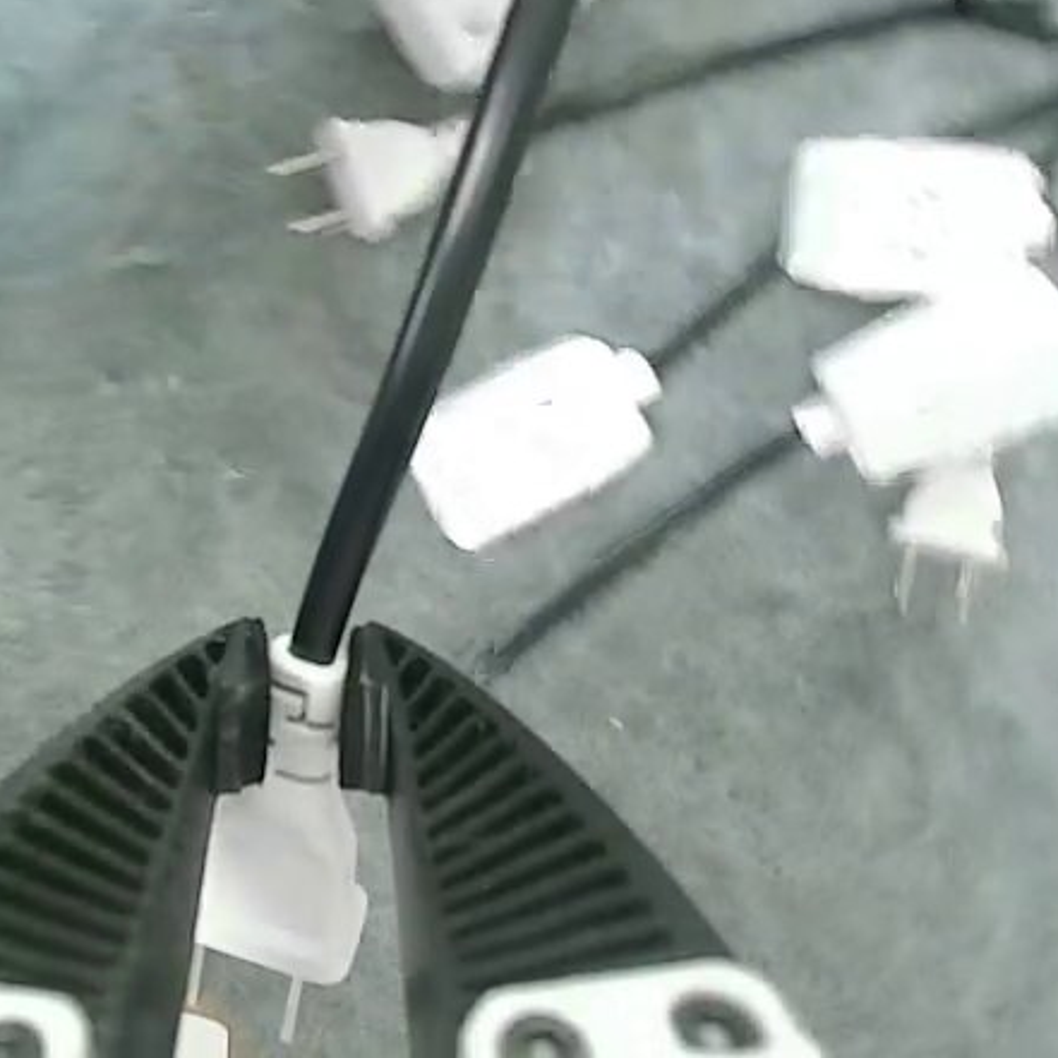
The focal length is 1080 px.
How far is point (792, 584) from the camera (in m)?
0.27
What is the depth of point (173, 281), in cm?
23.9
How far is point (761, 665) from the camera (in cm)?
26.8
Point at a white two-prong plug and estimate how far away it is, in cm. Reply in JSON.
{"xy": [286, 879], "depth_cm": 13.5}
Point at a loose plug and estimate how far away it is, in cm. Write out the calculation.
Pixel: (375, 178)
Edges: (367, 120), (370, 240)
Apparent size = sqrt((370 - 367)**2 + (240 - 120)**2) = 120 px
Physical size ~ 2.4 cm
Distance from the camera = focal length * physical size / apparent size = 1080 * 2.4 / 120 = 21.6 cm
